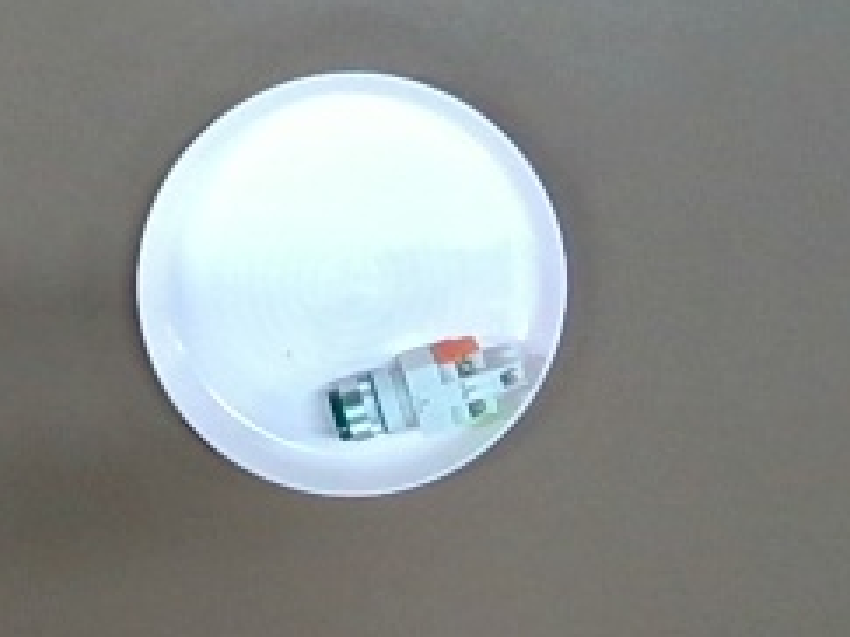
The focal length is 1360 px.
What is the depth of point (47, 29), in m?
0.592
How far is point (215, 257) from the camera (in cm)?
59.7
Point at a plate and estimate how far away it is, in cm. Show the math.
Position in the image: (351, 222)
Edges: (138, 283), (564, 283)
Size in the image = 564 - 138 = 426 px
True size ≈ 18.5 cm
Distance from the camera = focal length · true size / size in the image = 1360 · 18.5 / 426 = 59.1 cm
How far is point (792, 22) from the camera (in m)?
0.578
